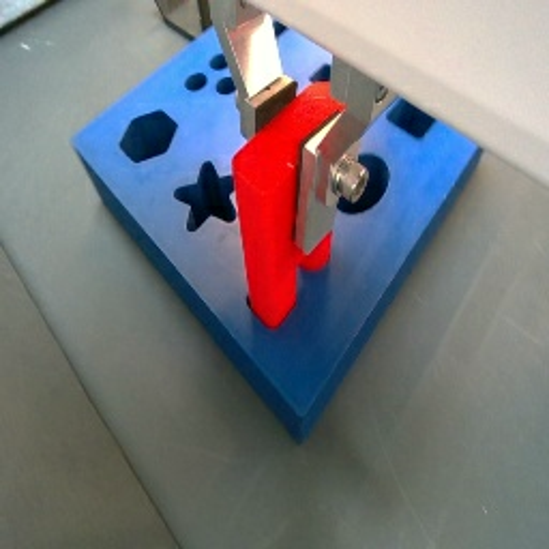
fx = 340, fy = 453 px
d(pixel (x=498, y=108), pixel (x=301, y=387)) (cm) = 12.6
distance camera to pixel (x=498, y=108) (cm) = 6.1
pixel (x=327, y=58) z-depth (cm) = 27.1
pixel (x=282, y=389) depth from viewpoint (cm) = 16.6
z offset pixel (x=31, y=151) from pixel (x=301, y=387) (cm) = 15.6
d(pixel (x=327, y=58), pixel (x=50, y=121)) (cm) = 27.9
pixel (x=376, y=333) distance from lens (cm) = 22.6
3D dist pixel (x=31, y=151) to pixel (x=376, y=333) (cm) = 33.9
